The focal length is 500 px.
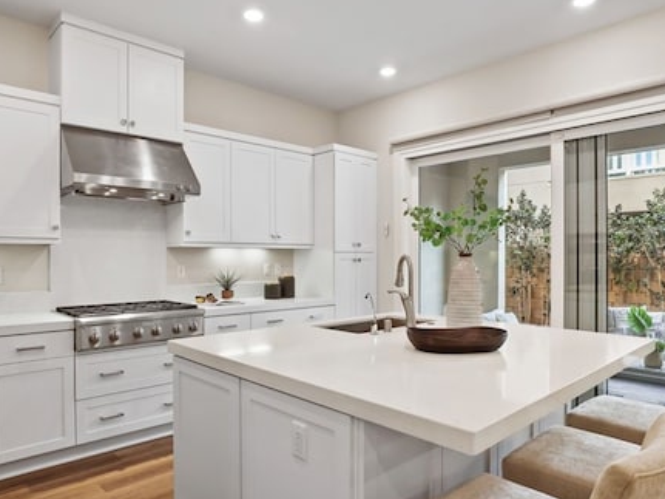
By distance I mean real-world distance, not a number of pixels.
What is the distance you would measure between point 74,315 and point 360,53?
2861 mm

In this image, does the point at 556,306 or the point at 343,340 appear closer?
the point at 343,340

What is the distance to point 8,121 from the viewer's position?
10.0 ft

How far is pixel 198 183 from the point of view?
3.71 meters

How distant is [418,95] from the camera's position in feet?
15.7

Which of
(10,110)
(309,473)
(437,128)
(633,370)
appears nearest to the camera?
(309,473)

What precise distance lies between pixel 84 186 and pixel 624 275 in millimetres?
3748

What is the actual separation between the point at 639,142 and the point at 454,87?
1569 mm

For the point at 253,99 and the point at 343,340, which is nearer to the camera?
the point at 343,340

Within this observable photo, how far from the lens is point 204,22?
3.44m

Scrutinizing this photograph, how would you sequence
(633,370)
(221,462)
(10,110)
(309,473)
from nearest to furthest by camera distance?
(309,473)
(221,462)
(10,110)
(633,370)

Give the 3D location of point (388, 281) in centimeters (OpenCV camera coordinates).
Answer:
(56, 33, 506)

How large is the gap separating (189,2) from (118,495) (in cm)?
294

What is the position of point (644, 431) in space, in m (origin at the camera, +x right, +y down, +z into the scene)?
(1.20, 0.70, 1.95)

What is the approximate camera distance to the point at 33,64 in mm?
3435

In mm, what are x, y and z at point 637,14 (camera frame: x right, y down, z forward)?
(2025, -1555, 3432)

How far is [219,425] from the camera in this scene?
1880 millimetres

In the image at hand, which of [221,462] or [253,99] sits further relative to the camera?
[253,99]

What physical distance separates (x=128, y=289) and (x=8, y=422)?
132cm

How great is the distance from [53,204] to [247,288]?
191 centimetres

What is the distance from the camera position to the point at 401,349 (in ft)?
6.65

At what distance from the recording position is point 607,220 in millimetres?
3716

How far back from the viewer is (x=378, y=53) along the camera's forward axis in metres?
4.03
